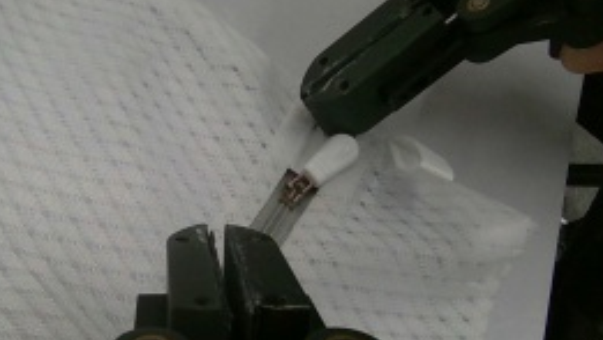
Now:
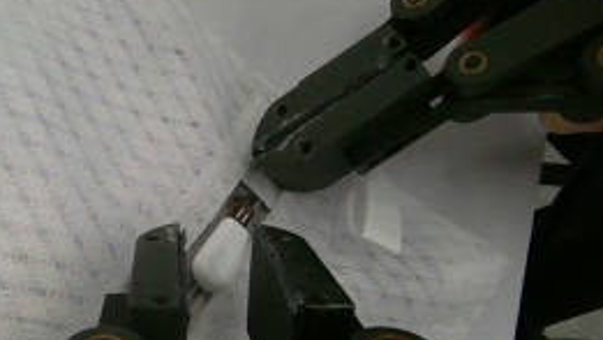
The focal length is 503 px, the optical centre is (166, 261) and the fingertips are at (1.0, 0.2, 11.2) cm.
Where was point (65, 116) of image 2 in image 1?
[150, 125]
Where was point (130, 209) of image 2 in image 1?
[204, 195]
